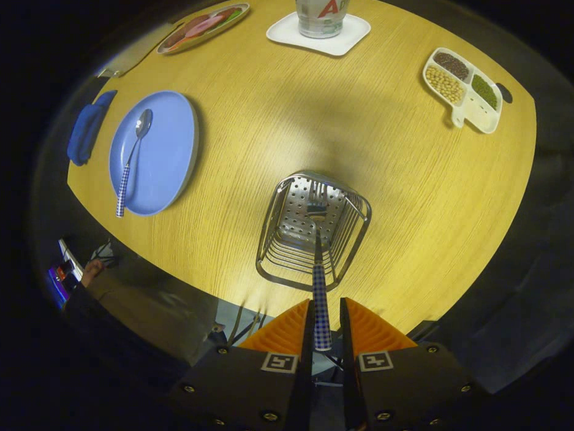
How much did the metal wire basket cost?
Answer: The photo can't show what the basket cost.
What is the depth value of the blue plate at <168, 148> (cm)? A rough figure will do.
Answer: 25
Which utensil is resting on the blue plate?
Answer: A spoon
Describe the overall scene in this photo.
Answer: A gripper with orange fingers reaches over a light wood-grain table, with a checkered-handled fork at a metal basket in front of it. Around the table are a blue plate with a spoon, a small divided dish holding what look like beans or grains, a cup on a white tray, and another dish near the far edge. The surroundings are dark, and a person's hand is visible at the lower left.
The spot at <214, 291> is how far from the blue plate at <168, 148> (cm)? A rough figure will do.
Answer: 28
